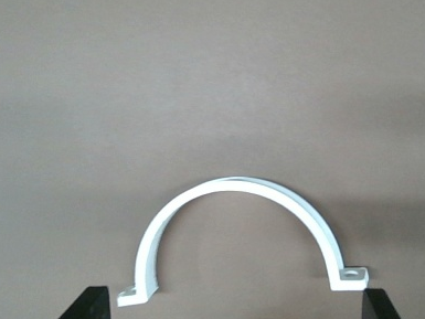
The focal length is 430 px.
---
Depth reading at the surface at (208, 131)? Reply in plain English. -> It's 34.5cm away.
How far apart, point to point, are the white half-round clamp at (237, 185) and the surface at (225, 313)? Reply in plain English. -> Approximately 11.5cm.
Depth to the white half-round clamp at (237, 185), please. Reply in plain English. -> Estimated at 32.5cm.
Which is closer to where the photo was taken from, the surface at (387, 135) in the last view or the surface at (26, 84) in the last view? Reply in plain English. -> The surface at (387, 135) in the last view is closer to the camera.
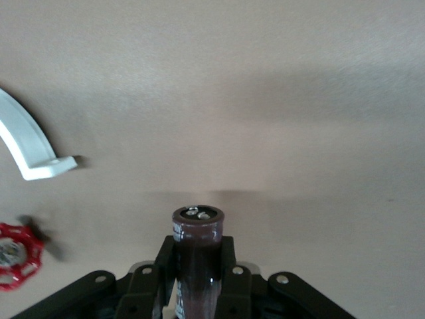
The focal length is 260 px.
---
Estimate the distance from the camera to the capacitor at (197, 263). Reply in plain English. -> 13.6cm from the camera.
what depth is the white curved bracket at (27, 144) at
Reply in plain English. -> 17.6cm, roughly.
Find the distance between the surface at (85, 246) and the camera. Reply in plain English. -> Close to 21.5cm.
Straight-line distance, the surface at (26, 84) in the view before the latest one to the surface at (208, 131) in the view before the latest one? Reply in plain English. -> That's roughly 16.6cm.
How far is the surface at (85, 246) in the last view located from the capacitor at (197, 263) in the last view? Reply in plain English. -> That's roughly 12.9cm.
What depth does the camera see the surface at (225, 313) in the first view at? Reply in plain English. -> Approximately 36.1cm.
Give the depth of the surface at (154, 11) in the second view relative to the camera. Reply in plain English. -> 16.0cm or so.
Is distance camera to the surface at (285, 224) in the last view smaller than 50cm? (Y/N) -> Y.
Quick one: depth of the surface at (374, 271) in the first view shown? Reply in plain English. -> Its depth is about 32.2cm.
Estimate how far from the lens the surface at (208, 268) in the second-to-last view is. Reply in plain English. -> The depth is 36.0cm.
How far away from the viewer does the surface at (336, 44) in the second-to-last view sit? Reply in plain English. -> About 30.9cm from the camera.
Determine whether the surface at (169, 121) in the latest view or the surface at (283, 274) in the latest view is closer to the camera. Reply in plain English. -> The surface at (283, 274) in the latest view, by the look of it.
